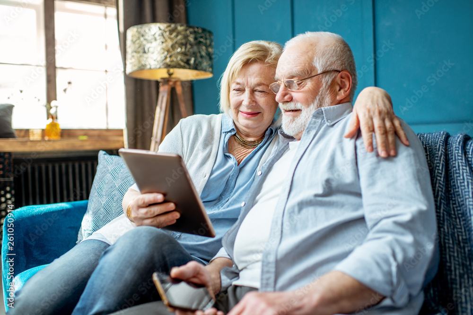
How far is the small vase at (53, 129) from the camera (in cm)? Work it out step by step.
Opposite edges: (50, 115), (50, 139)
True size ≈ 19.2 cm
Size in the image = 139 − 115 = 24 px
Focal length ≈ 360 px
Distance from the camera = focal length × true size ÷ size in the image = 360 × 19.2 ÷ 24 = 288.0 cm
